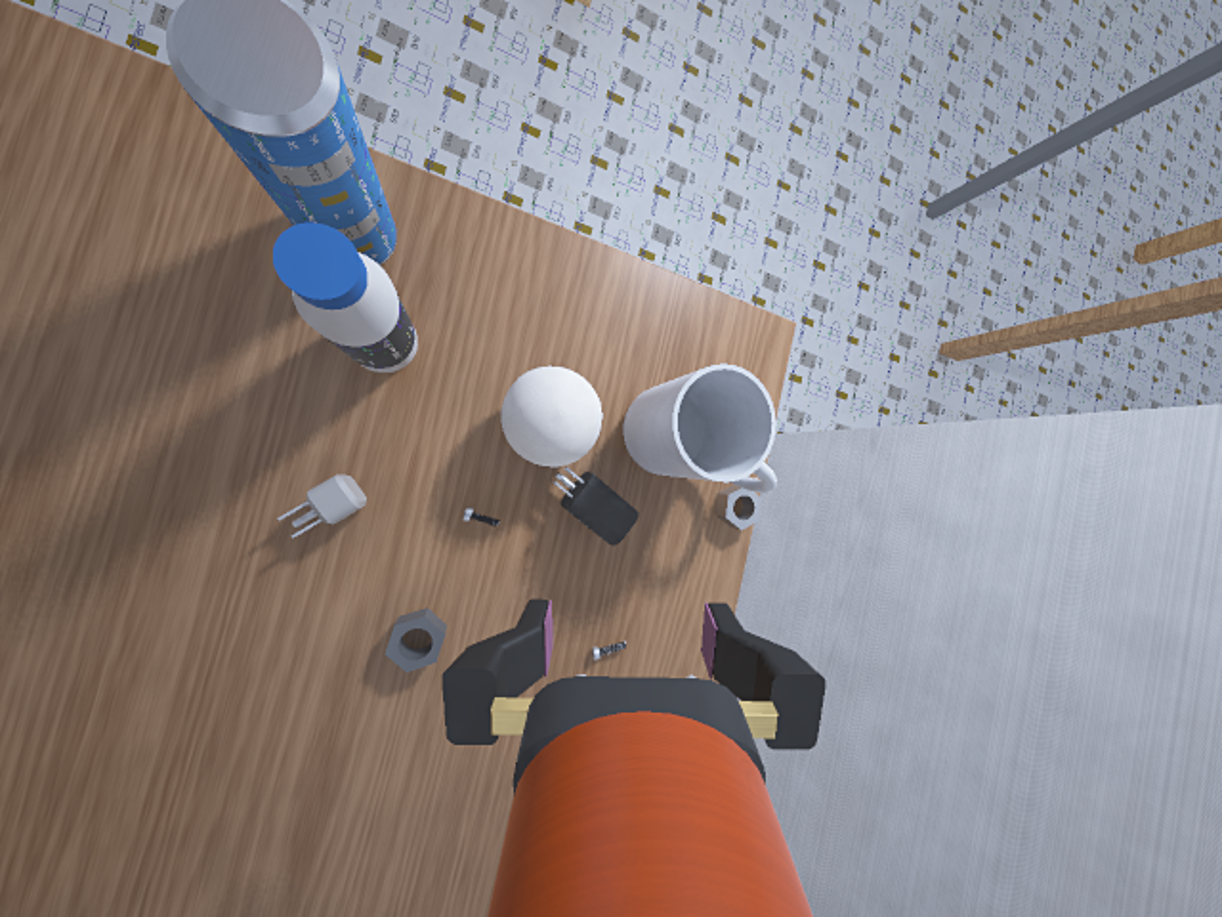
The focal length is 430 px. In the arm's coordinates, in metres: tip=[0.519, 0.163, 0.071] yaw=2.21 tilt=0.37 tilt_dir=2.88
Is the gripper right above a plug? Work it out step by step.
Plug: at (598, 507)
Where the gripper would land: (562, 552)
Error right in the picture: about 0.017 m
Error up in the picture: about 0.038 m
Picture right, in the arm's axes = (cos(yaw), sin(yaw)) = (cos(2.21), sin(2.21)) = (-0.597, 0.803)
Picture up, in the arm's axes = (-sin(yaw), cos(yaw)) = (-0.803, -0.597)
Move = error right * picture right + error up * picture up = 0.017 * (-0.597, 0.803) + 0.038 * (-0.803, -0.597) = (-0.041, -0.009) m
Goal = tip + move = (0.519, 0.163) + (-0.041, -0.009) = (0.478, 0.154) m
Distance to move = sqrt((-0.041)^2 + (-0.009)^2) = 0.042 m
Lined up (within 0.02 m)? 0.042 >= 0.02, so no
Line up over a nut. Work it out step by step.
Nut: at (411, 654)
Where the gripper would land: (562, 552)
Error right in the picture: about -0.103 m
Error up in the picture: about -0.061 m
Picture right, in the arm's axes = (cos(yaw), sin(yaw)) = (cos(2.21), sin(2.21)) = (-0.597, 0.803)
Picture up, in the arm's axes = (-sin(yaw), cos(yaw)) = (-0.803, -0.597)
Move = error right * picture right + error up * picture up = -0.103 * (-0.597, 0.803) + (-0.061) * (-0.803, -0.597) = (0.110, -0.046) m
Goal = tip + move = (0.519, 0.163) + (0.110, -0.046) = (0.629, 0.117) m
Distance to move = sqrt(0.110^2 + (-0.046)^2) = 0.119 m
Lined up before moving (within 0.02 m)? 0.119 >= 0.02, so no
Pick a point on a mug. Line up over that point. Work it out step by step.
Mug: at (709, 428)
Where the gripper would land: (562, 552)
Error right in the picture: about 0.116 m
Error up in the picture: about 0.098 m
Picture right, in the arm's axes = (cos(yaw), sin(yaw)) = (cos(2.21), sin(2.21)) = (-0.597, 0.803)
Picture up, in the arm's axes = (-sin(yaw), cos(yaw)) = (-0.803, -0.597)
Move = error right * picture right + error up * picture up = 0.116 * (-0.597, 0.803) + 0.098 * (-0.803, -0.597) = (-0.148, 0.035) m
Goal = tip + move = (0.519, 0.163) + (-0.148, 0.035) = (0.371, 0.198) m
Distance to move = sqrt((-0.148)^2 + 0.035^2) = 0.152 m
Lined up before moving (within 0.02 m)? 0.152 >= 0.02, so no
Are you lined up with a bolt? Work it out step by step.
Bolt: at (478, 516)
Where the gripper would land: (562, 552)
Error right in the picture: about -0.062 m
Error up in the picture: about 0.030 m
Picture right, in the arm's axes = (cos(yaw), sin(yaw)) = (cos(2.21), sin(2.21)) = (-0.597, 0.803)
Picture up, in the arm's axes = (-sin(yaw), cos(yaw)) = (-0.803, -0.597)
Move = error right * picture right + error up * picture up = -0.062 * (-0.597, 0.803) + 0.030 * (-0.803, -0.597) = (0.013, -0.068) m
Goal = tip + move = (0.519, 0.163) + (0.013, -0.068) = (0.532, 0.095) m
Distance to move = sqrt(0.013^2 + (-0.068)^2) = 0.069 m
Lined up (within 0.02 m)? 0.069 >= 0.02, so no
